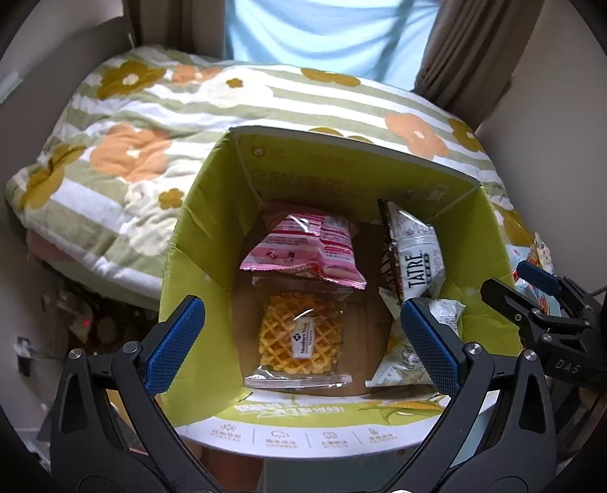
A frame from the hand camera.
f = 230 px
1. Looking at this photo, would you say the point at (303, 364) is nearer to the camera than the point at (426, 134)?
yes
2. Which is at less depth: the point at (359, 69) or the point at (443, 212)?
the point at (443, 212)
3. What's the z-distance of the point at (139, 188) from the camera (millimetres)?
467 mm
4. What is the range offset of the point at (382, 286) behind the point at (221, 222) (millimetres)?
60 mm
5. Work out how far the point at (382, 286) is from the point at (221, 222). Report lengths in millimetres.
198 mm
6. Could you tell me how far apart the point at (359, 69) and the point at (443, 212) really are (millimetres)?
1239 mm
